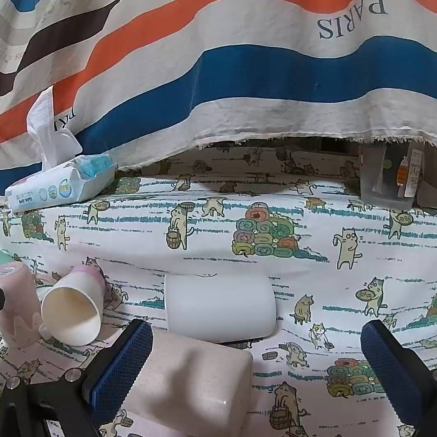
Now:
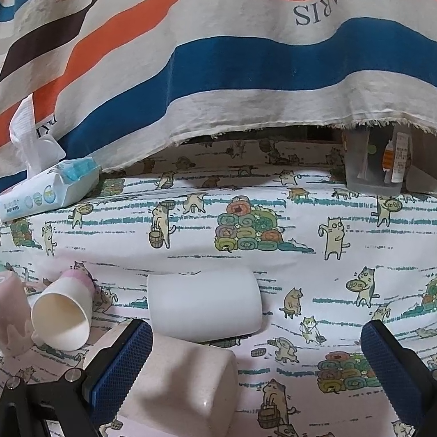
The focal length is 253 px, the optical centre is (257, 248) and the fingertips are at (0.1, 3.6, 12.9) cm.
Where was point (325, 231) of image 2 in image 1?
[339, 241]
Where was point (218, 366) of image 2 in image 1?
[237, 367]
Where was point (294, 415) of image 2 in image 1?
[304, 417]
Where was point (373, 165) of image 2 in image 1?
[388, 180]
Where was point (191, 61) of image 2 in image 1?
[218, 67]
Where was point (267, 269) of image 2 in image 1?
[281, 275]
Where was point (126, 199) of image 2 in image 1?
[144, 198]
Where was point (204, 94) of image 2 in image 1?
[229, 100]
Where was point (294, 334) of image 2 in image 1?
[304, 340]
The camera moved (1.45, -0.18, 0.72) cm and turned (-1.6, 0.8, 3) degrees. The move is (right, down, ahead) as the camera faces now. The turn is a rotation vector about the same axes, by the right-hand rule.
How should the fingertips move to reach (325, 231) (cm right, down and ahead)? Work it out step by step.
Match in image 1: (339, 241)
Lens distortion: too large to triangulate
Depth ≈ 27.8 cm
Right of the camera ≈ 7.7 cm
Down from the camera ≈ -1.9 cm
From the fingertips = (right, down, depth) - fingertips = (7.7, -1.9, 27.8) - (0.1, 3.6, 12.9) = (7.6, -5.5, 14.9) cm
Is that point where the fingertips would close? no
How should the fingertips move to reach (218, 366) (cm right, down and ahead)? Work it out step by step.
Match in image 1: (237, 367)
Lens distortion: too large to triangulate
Depth ≈ 15.1 cm
Right of the camera ≈ -2.6 cm
Down from the camera ≈ 7.8 cm
From the fingertips = (right, down, depth) - fingertips = (-2.6, 7.8, 15.1) - (0.1, 3.6, 12.9) = (-2.7, 4.2, 2.2) cm
Is that point where the fingertips would close? no
